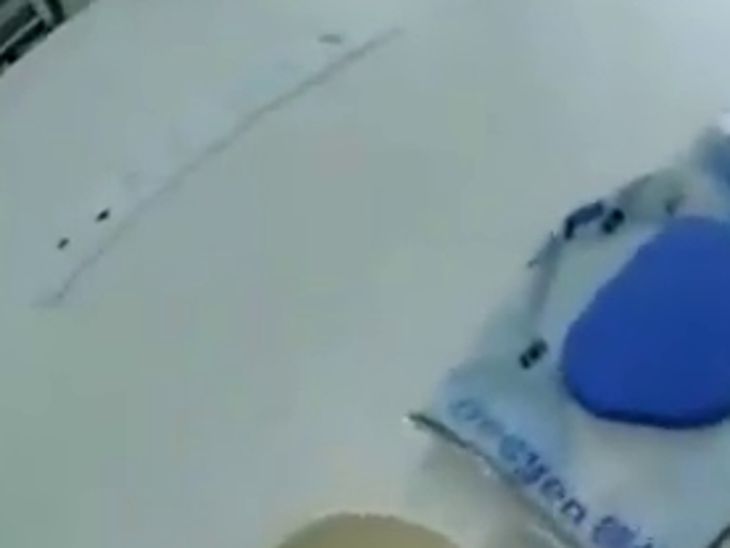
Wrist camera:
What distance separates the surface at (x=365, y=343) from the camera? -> 0.230 metres
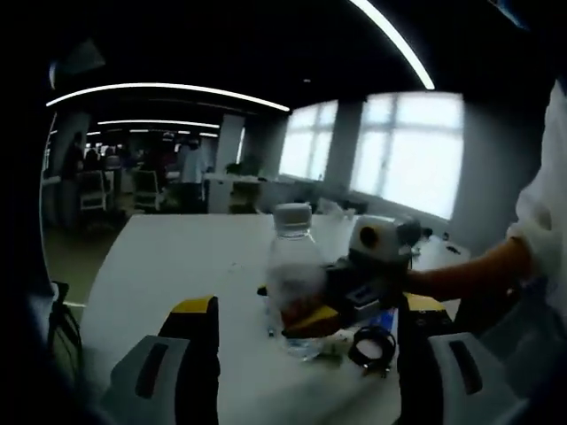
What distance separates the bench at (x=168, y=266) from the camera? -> 0.459 metres
